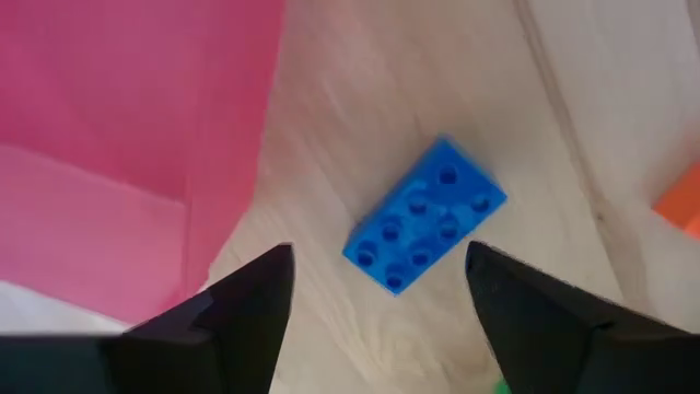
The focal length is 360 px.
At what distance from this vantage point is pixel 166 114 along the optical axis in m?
0.164

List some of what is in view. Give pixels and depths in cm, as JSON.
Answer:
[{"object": "blue block", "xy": [424, 213], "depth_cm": 14.1}]

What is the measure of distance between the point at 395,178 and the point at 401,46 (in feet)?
0.177

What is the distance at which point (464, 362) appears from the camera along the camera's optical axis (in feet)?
0.619

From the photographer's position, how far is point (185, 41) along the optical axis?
0.491 feet

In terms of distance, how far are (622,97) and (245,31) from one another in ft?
0.484

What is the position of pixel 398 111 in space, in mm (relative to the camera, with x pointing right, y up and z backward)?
(19, 37, -146)

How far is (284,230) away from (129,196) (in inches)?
3.15

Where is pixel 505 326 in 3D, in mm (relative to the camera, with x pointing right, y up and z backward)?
(38, -31, -87)

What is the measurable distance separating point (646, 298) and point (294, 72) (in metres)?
0.184

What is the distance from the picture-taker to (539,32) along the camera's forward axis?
0.416 feet

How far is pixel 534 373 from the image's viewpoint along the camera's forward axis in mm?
76

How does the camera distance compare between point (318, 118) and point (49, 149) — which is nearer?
point (318, 118)

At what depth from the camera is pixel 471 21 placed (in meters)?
0.129

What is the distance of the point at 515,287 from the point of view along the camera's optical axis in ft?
0.269

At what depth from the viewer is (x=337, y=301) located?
188 mm

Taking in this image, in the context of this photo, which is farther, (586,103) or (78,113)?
(78,113)
